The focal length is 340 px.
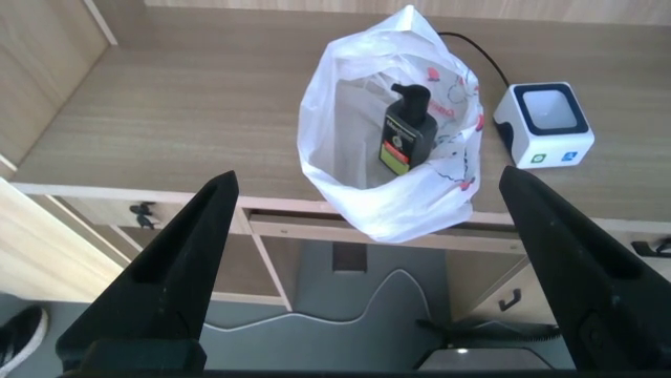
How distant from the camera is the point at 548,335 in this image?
1058 mm

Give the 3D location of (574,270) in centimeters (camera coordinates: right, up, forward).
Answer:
(6.1, -1.9, 8.9)

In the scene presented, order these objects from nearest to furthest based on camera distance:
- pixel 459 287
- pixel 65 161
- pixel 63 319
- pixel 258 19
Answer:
pixel 65 161 < pixel 258 19 < pixel 459 287 < pixel 63 319

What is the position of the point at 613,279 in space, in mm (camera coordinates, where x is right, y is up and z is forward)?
(63, -19, 80)

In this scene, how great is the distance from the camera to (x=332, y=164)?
1.549 ft

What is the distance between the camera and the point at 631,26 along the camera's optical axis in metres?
0.711

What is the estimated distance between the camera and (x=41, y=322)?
108.8 cm

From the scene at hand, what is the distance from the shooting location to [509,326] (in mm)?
1042

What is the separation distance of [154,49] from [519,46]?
2.278 feet

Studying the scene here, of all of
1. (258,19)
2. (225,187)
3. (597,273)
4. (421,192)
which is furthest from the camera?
(258,19)

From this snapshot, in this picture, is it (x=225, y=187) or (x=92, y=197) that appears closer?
(x=225, y=187)

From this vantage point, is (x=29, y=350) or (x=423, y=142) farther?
(x=29, y=350)

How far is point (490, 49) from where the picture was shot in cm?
66.0

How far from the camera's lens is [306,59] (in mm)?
637

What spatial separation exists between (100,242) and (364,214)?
1.919ft

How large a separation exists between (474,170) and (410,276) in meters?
0.753

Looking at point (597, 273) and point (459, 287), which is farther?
point (459, 287)

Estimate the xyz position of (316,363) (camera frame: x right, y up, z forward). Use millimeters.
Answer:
(-59, -478, 1003)

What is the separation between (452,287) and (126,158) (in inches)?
36.78

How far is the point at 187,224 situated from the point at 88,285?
1018mm

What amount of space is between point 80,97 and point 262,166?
0.354m

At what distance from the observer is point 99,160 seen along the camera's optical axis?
50.3cm

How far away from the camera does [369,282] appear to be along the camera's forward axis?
1.119 m
